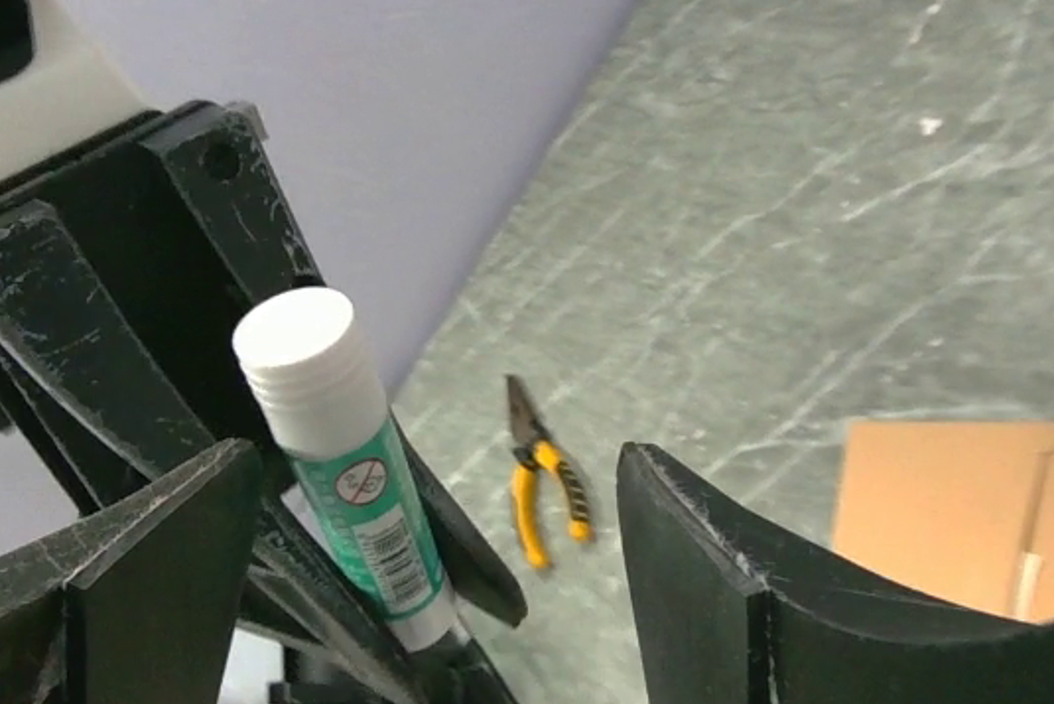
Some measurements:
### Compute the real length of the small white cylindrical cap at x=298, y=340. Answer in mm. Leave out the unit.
28

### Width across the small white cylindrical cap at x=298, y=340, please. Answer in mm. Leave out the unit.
20

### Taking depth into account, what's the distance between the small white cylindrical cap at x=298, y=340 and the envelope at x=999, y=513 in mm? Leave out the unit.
376

